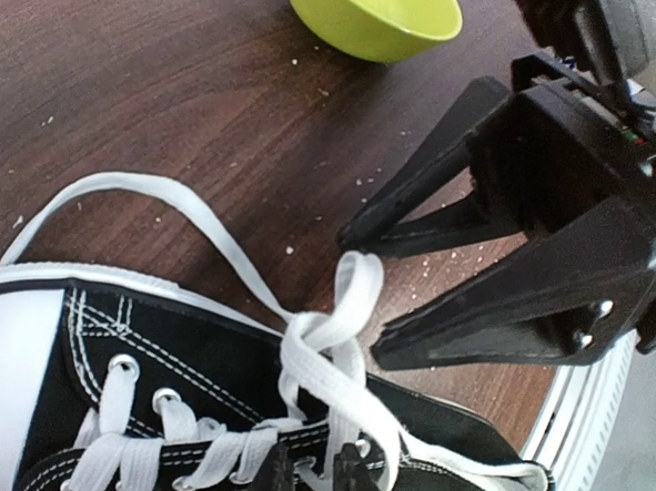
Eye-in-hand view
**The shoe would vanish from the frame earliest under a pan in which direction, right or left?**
Right.

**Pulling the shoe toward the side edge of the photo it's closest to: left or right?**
Left.

